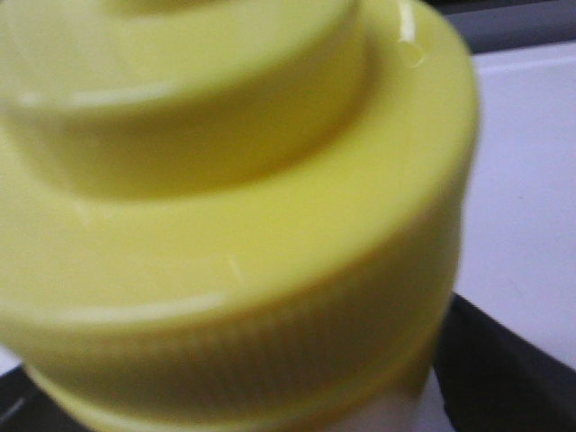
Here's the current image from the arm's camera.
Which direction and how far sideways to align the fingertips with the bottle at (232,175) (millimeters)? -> left 31
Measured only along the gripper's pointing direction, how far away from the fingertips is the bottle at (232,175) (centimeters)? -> 12.2
